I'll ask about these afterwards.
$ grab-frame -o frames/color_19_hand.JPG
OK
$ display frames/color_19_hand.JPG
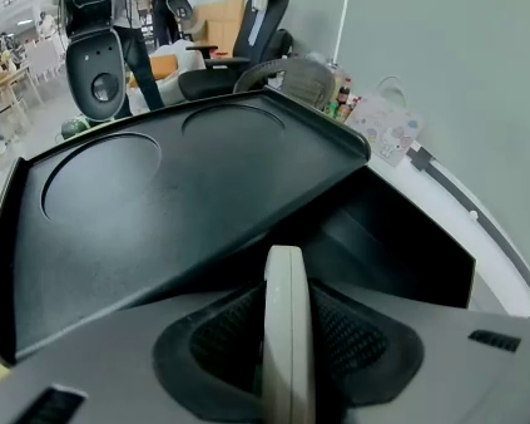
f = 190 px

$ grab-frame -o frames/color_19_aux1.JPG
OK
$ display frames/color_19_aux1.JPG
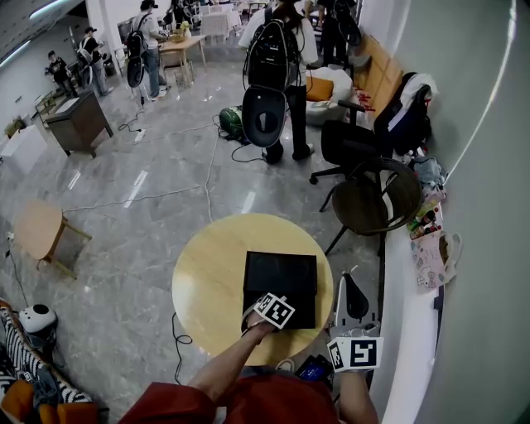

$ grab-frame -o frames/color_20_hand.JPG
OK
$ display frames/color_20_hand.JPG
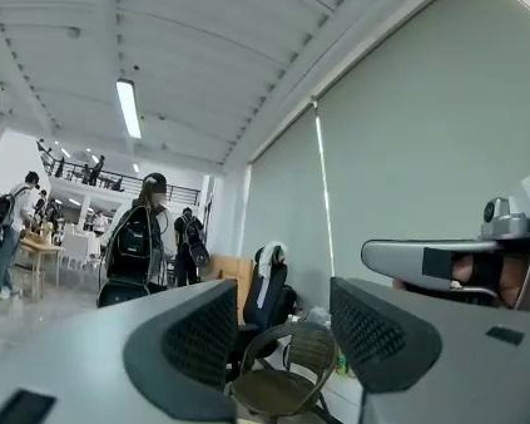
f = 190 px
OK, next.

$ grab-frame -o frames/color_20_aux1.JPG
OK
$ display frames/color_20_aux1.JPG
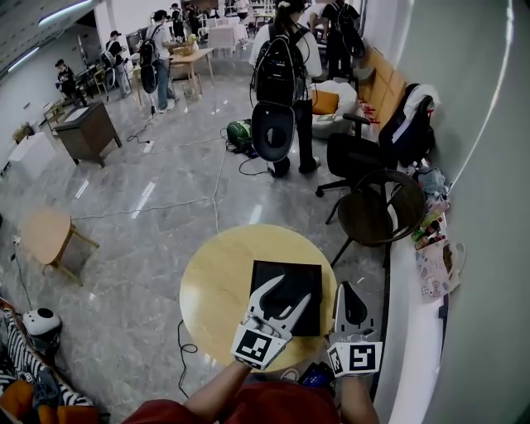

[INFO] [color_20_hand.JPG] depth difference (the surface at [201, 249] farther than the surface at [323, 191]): 2080 millimeters.
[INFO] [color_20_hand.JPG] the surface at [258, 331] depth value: 1283 millimeters.
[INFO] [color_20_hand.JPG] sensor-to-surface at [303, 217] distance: 1839 millimeters.
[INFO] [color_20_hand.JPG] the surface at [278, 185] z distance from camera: 2397 millimeters.
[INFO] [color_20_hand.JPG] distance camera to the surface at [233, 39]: 1473 millimeters.
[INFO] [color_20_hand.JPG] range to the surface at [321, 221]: 1615 millimeters.
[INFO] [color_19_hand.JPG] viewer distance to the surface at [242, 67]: 987 millimeters.
